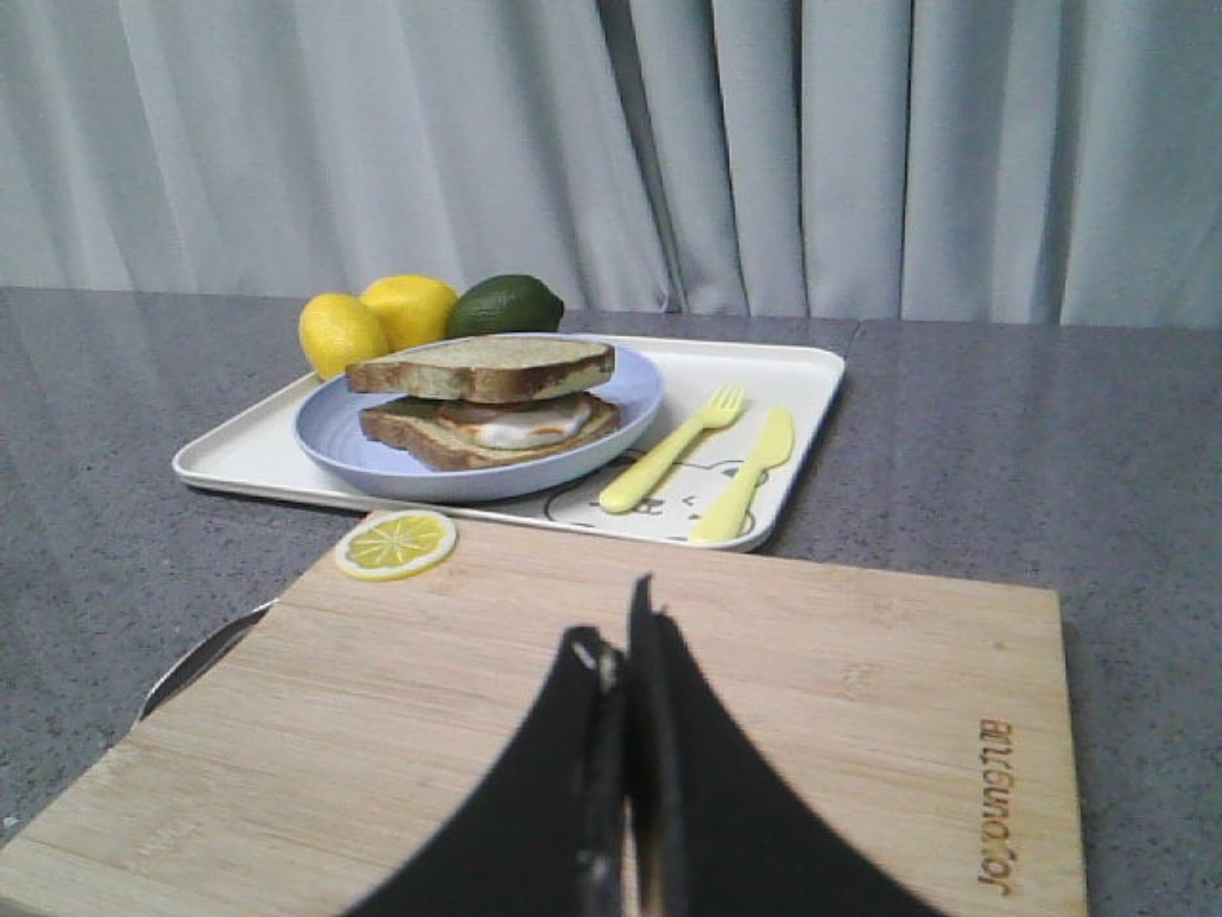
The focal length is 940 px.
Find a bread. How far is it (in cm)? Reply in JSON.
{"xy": [493, 367], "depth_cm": 50.4}
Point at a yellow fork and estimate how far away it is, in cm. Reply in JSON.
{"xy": [625, 491], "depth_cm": 50.3}
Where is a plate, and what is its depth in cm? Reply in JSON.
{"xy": [329, 434], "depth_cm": 57.0}
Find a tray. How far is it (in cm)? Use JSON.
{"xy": [252, 457], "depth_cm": 59.5}
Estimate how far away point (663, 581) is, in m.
0.413
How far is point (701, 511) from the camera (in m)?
0.490
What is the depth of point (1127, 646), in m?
0.376
